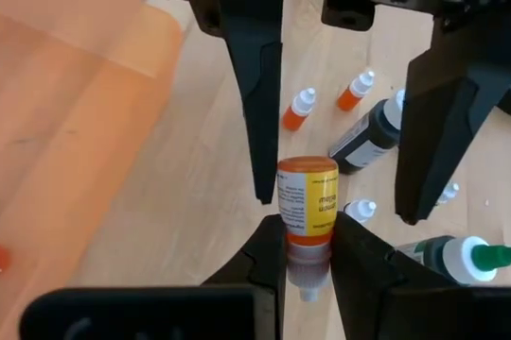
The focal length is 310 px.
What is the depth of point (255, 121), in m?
0.09
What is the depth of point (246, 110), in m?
0.09
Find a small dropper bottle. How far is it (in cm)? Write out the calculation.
Pixel: (361, 86)
Edges: (340, 108), (373, 73)
Span in the image = sqrt((373 - 340)**2 + (108 - 73)**2) = 48 px
Real span ~ 4.9 cm
Depth = focal length * real span / span in the image = 310 * 4.9 / 48 = 31.6 cm
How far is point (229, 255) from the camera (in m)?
0.22
